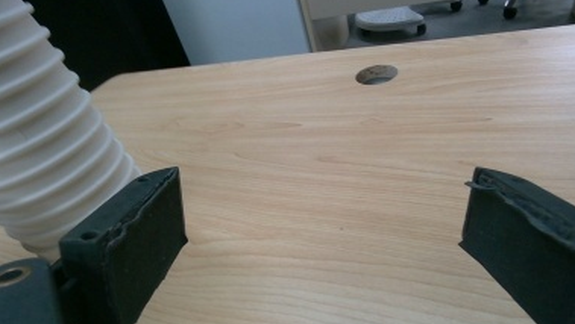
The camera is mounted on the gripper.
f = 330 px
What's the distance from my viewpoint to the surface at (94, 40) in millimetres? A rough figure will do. The surface at (94, 40) sits about 1286 millimeters away.
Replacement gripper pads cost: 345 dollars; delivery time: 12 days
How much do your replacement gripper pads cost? 345 dollars
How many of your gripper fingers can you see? Two
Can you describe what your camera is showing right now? I see a light wood-grain tabletop with nothing resting on it between my two dark gripper fingers, and a small round dark spot or hole near its far edge. A ribbed white tube-like object is on the left. Beyond the table are a dark area, a pale panel and what look like chair bases with casters on a grey floor.
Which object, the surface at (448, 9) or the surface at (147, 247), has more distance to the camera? The surface at (448, 9) is the farther one.
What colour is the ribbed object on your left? White
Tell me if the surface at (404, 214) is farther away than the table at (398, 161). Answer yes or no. No.
